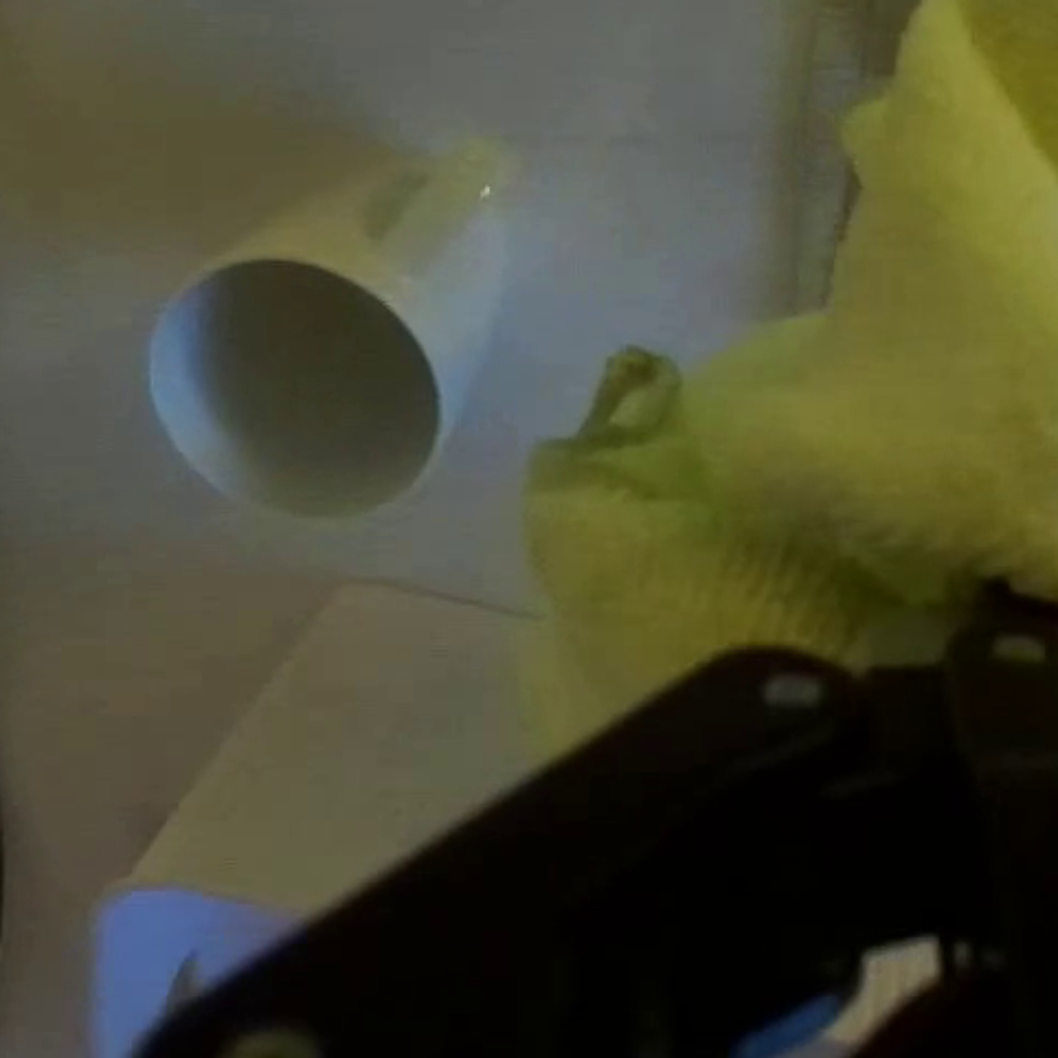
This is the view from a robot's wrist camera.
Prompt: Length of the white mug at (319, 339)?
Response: close to 117 mm

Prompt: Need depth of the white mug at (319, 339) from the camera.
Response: Somewhere near 491 mm.

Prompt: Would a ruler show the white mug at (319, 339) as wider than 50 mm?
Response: yes

